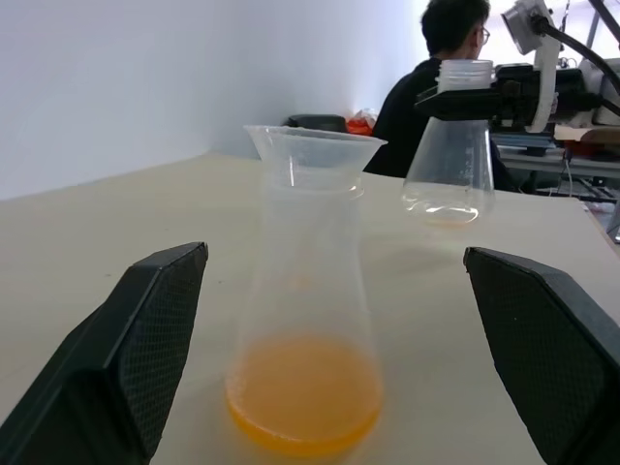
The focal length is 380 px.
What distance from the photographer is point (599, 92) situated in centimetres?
29.6

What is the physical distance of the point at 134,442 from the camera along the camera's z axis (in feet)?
0.210

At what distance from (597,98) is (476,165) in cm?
10.1

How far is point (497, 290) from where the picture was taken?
0.085 m

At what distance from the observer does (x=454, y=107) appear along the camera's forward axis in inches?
12.62

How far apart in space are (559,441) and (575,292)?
1.03 inches

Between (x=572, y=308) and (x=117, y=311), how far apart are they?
7.7 cm

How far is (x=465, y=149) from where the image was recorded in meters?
0.348

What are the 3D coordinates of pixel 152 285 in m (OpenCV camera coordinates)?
(-0.028, 0.009, 0.068)

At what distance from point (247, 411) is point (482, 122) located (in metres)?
0.299

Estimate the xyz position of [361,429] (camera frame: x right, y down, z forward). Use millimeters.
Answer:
(27, 102, 198)

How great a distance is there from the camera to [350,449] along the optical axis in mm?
189

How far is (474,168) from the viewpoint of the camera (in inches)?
13.91

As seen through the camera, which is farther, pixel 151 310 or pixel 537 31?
pixel 537 31

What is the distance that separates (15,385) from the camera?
0.222 m

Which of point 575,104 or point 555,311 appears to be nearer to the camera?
point 555,311

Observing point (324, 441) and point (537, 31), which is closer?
point (324, 441)

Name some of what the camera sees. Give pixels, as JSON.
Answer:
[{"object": "flask", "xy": [450, 160]}, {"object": "funnel", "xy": [315, 154]}]
